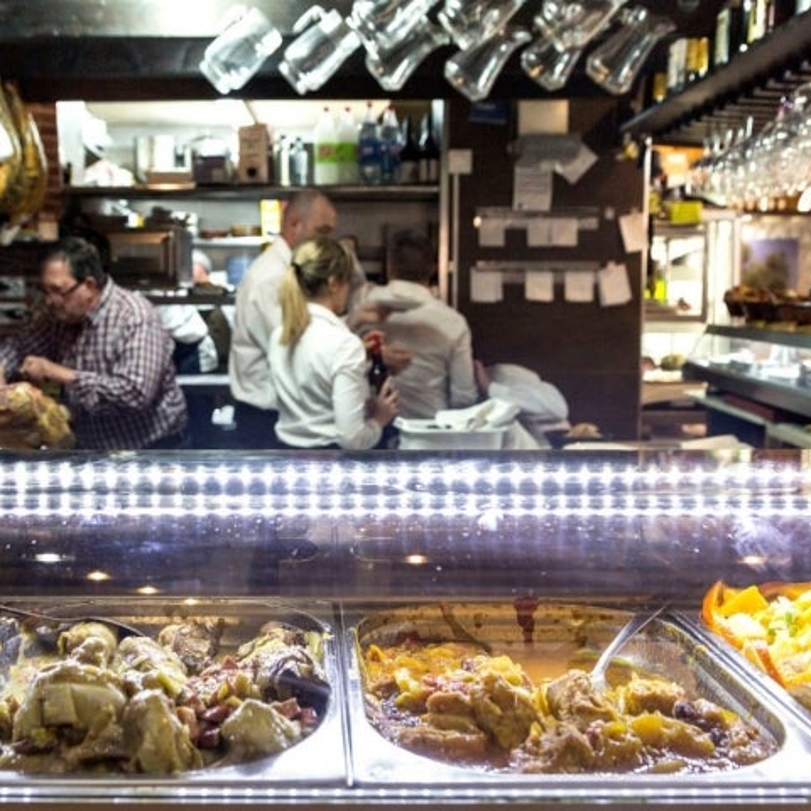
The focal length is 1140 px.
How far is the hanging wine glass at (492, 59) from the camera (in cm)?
387.3
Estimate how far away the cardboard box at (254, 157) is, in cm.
680.5
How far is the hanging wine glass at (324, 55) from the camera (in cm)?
383.2
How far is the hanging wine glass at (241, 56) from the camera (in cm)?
384.2
